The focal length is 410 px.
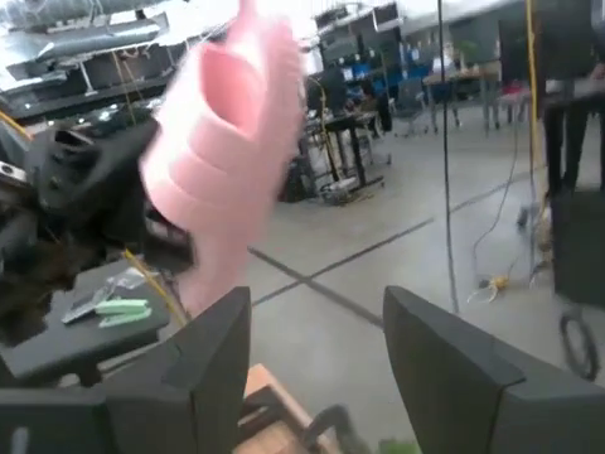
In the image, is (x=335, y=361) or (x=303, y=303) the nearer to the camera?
(x=335, y=361)

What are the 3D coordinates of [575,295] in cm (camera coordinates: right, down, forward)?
(145.7, 36.8, 223.1)

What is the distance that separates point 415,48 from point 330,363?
459.4 centimetres

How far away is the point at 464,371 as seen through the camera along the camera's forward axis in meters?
0.07

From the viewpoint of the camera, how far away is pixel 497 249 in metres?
3.05

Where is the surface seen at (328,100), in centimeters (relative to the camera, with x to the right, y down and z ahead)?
(31.7, -158.2, 513.4)

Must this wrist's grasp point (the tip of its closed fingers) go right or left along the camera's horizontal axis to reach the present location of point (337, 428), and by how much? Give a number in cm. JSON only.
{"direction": "right", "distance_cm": 5.3}

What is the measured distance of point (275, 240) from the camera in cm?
433.4

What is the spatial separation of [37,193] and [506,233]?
3.46 metres

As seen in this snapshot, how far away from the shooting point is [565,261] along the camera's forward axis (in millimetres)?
2218

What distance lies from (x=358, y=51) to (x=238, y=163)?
5.84 m

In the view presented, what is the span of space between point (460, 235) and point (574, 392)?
356.5cm

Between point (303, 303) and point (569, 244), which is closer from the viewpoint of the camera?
point (569, 244)

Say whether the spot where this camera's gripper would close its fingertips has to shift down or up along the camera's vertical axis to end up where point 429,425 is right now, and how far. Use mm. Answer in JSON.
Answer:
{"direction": "down", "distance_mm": 20}

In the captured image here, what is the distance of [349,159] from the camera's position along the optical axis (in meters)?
5.22

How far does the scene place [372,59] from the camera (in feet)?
18.06

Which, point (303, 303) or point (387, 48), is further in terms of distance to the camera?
point (387, 48)

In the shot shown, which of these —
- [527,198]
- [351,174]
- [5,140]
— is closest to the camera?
[5,140]

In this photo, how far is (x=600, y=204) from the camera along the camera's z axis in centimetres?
199.9

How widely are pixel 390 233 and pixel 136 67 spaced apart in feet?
13.75

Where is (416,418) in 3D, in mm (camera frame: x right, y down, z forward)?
(24, 41, 88)

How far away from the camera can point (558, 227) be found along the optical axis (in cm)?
219.4

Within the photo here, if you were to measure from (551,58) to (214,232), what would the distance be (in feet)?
9.86

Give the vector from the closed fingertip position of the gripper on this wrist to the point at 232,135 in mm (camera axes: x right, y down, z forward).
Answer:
(-37, -61, 76)

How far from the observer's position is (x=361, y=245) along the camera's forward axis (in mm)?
3653

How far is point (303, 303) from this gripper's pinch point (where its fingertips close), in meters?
2.92

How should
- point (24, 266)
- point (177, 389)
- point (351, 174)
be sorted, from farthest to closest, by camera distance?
point (351, 174), point (24, 266), point (177, 389)
